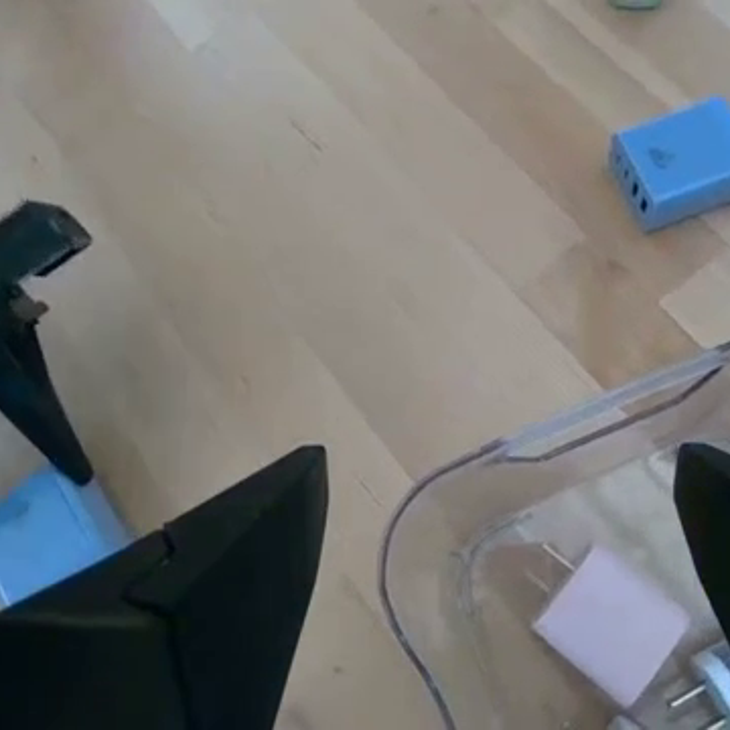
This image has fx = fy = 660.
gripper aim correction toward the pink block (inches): right: 2.2, then down: 4.6
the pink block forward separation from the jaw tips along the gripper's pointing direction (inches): 4.0
